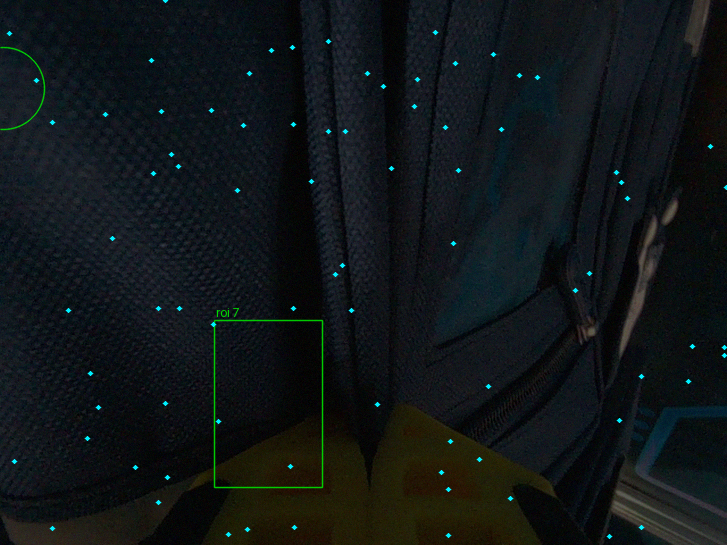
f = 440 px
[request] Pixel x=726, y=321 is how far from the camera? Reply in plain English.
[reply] Maybe 409 mm.
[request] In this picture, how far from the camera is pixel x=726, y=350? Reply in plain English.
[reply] I'd estimate 432 mm.
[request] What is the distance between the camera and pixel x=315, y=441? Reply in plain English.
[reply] That's 75 mm.
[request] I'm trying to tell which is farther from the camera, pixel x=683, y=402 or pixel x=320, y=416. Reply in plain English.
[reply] I'd go with pixel x=683, y=402.
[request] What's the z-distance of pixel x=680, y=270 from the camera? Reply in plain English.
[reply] Estimated at 399 mm.
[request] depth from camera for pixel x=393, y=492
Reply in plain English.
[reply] Estimated at 61 mm.
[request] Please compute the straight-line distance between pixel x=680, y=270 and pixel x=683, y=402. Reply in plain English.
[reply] Roughly 216 mm in a straight line.
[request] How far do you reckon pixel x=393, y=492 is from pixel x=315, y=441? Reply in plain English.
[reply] About 19 mm apart.
